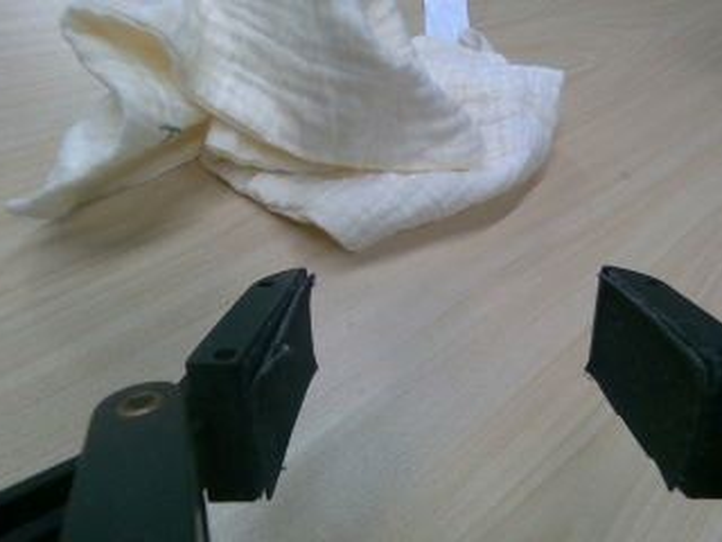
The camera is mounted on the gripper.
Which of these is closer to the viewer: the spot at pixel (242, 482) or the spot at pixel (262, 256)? the spot at pixel (242, 482)
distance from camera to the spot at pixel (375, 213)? ~19.6 centimeters
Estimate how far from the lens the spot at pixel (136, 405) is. ~6.9 centimeters
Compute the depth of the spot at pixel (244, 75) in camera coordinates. ~18.7 centimeters
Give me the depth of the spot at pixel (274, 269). ~18.2 centimeters
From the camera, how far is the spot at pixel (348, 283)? ~18.3 centimeters
